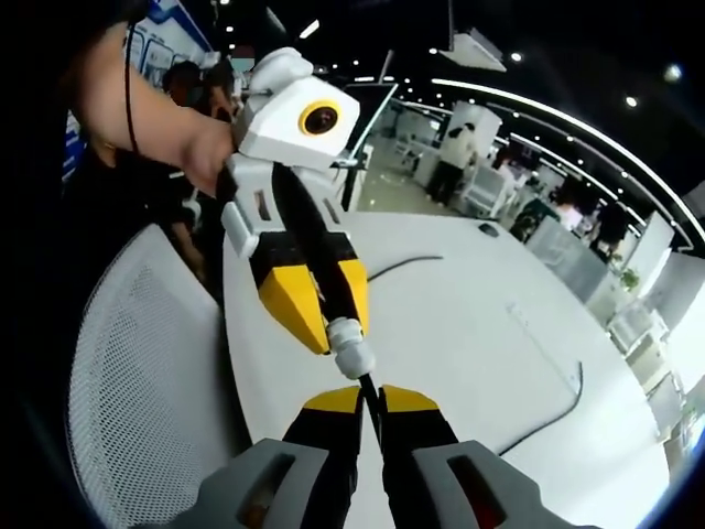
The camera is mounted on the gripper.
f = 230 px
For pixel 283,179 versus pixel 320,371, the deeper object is pixel 320,371.
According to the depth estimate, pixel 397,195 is 3.125m from the camera.
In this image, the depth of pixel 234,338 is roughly 0.276m.
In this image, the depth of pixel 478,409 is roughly 0.277m.
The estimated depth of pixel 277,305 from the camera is 0.111m.
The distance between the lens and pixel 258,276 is 0.112m.
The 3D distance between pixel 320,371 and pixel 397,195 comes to 3.143m.
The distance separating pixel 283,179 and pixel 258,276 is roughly 0.079m.
